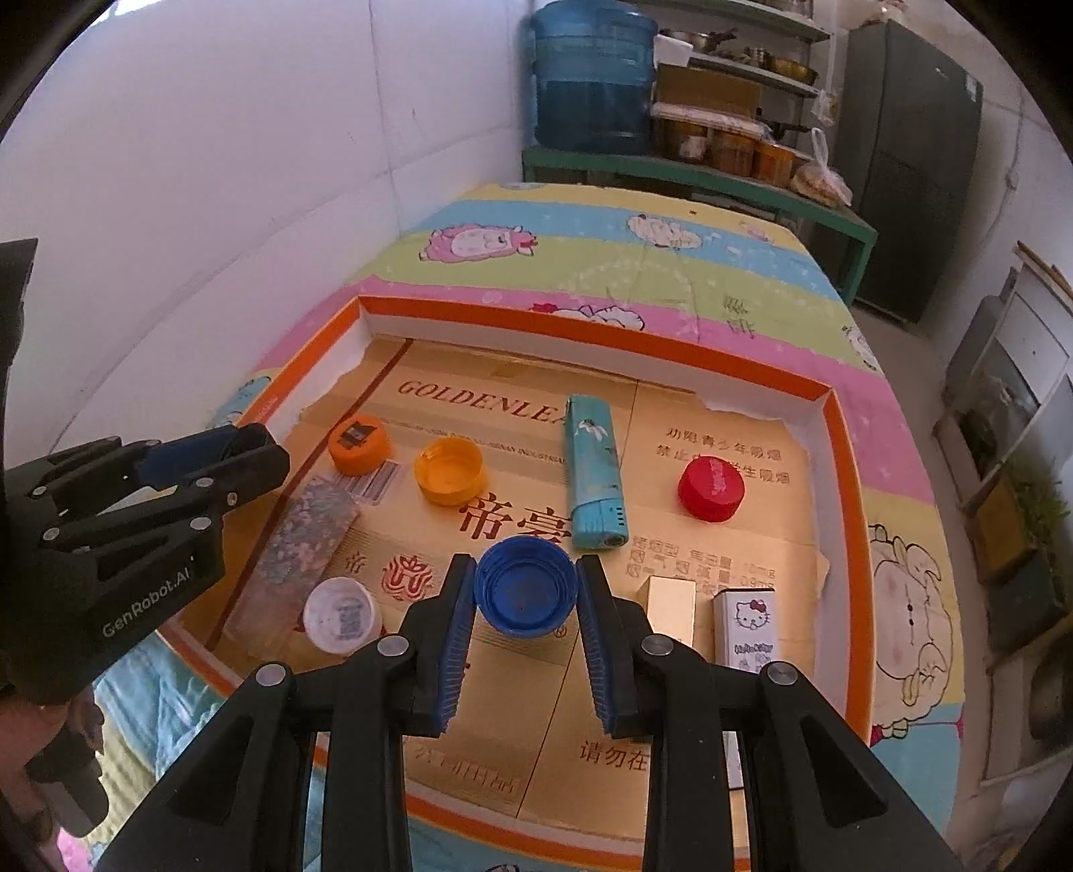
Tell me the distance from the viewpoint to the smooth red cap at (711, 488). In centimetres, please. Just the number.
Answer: 16.4
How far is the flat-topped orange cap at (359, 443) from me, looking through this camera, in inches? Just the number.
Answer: 7.1
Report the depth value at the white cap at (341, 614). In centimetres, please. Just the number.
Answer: 13.8
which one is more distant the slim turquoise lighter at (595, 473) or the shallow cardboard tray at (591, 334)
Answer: shallow cardboard tray
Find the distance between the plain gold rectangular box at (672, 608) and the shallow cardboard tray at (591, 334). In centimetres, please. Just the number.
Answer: 14.9
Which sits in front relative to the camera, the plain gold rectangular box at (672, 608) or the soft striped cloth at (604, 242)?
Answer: plain gold rectangular box
